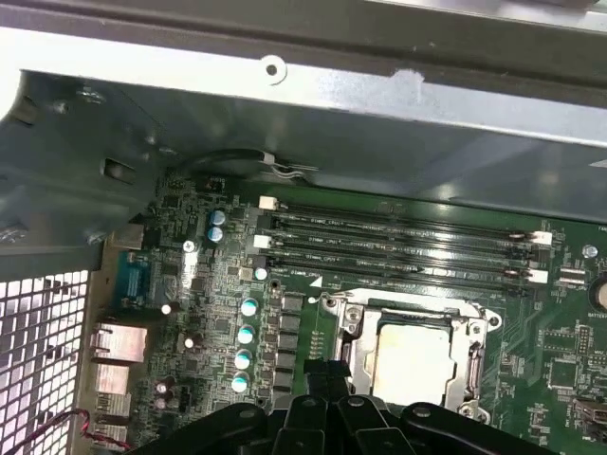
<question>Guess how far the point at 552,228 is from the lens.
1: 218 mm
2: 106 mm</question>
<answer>1</answer>
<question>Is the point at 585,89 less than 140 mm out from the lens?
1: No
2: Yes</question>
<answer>2</answer>
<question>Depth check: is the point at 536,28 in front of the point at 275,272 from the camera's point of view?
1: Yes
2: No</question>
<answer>1</answer>
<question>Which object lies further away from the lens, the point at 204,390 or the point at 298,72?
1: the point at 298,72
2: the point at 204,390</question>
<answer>2</answer>
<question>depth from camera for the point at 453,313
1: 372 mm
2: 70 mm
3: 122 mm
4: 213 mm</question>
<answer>4</answer>
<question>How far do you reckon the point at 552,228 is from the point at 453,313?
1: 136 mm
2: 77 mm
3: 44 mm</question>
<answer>2</answer>
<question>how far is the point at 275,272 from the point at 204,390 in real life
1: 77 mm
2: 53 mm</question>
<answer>1</answer>
